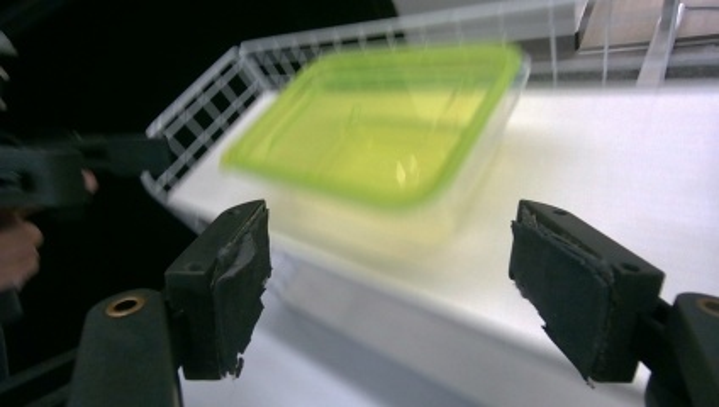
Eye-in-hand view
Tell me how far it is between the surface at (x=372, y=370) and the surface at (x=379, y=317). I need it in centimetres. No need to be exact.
5 cm.

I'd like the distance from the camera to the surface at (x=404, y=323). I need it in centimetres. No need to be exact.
37 cm.

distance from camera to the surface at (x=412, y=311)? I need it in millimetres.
372 mm.

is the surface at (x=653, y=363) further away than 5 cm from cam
Yep.

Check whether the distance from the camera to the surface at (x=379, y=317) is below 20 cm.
Nope.

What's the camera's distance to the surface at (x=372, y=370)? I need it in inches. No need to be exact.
14 in.

